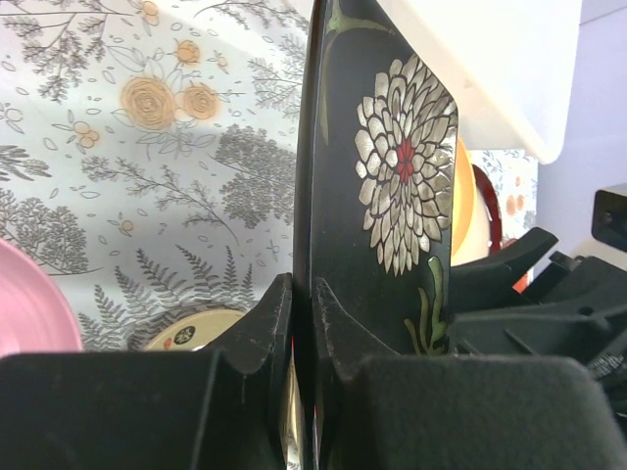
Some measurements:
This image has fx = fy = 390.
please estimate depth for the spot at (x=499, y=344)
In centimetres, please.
Approximately 23.0 centimetres.
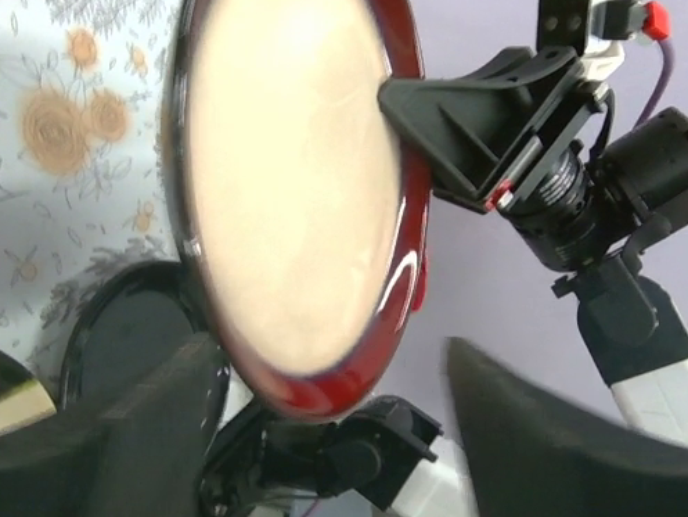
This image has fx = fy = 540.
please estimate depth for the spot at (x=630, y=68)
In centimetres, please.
Approximately 54.9 centimetres.
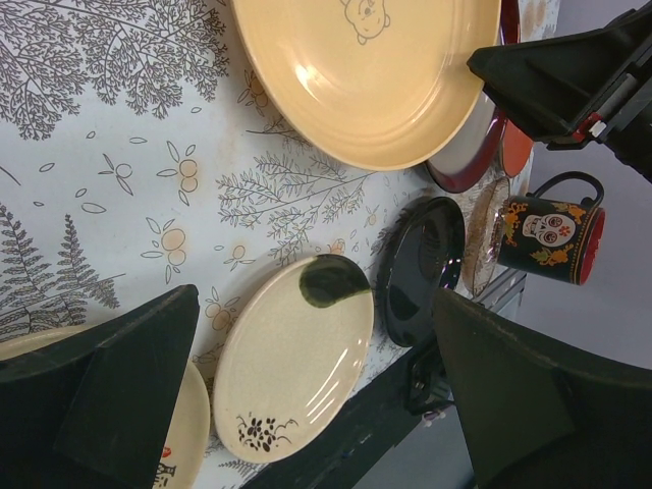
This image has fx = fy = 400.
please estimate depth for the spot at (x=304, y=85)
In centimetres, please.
Approximately 22.4 centimetres.
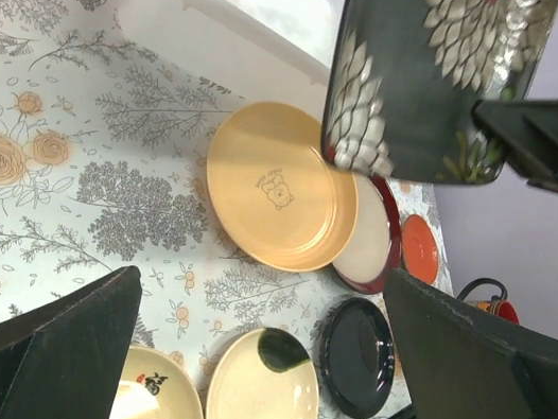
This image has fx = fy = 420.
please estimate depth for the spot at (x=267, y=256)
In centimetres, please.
Approximately 44.9 centimetres.
